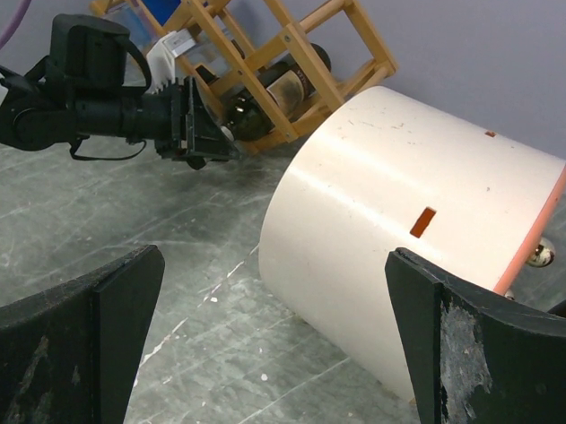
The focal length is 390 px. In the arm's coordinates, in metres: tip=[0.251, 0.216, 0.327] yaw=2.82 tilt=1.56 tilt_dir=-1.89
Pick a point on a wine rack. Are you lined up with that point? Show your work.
Wine rack: pixel (378, 67)
Spot straight below the gripper: (281, 423)
Gap right in the picture ≈ 0.123 m
Gap up in the picture ≈ 0.387 m
Picture right, in the arm's axes = (cos(yaw), sin(yaw)) = (cos(2.82), sin(2.82)) = (-0.949, 0.316)
Picture up, in the arm's axes = (-sin(yaw), cos(yaw)) = (-0.316, -0.949)
Move = gap right × picture right + gap up × picture up = 0.123 × (-0.949, 0.316) + 0.387 × (-0.316, -0.949) = (-0.239, -0.328) m
Target = tip + move = (0.251, 0.216) + (-0.239, -0.328) = (0.012, -0.112) m
Distance to move = √((-0.239)² + (-0.328)²) = 0.406 m
Lined up (within 0.02 m)? 0.406 ≥ 0.02, so no
